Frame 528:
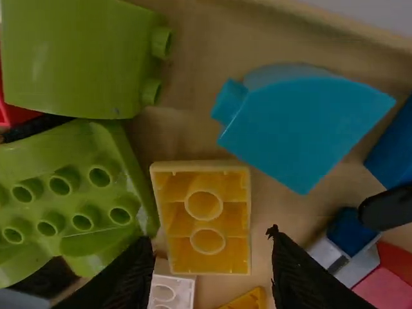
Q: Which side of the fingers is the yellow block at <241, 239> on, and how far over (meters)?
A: 0.011 m right, more or less.
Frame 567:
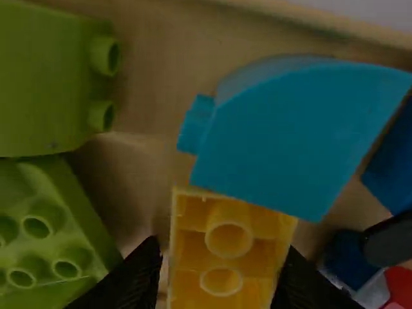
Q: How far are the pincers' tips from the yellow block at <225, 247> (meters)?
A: The fingertips are 0.031 m from the yellow block at <225, 247>.
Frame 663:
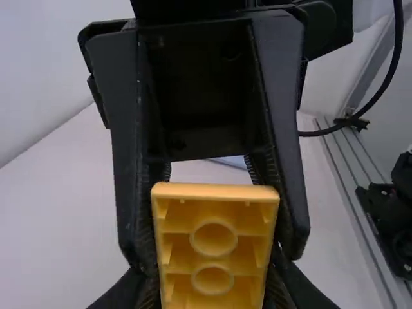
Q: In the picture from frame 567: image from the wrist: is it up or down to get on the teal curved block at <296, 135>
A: Should be up.
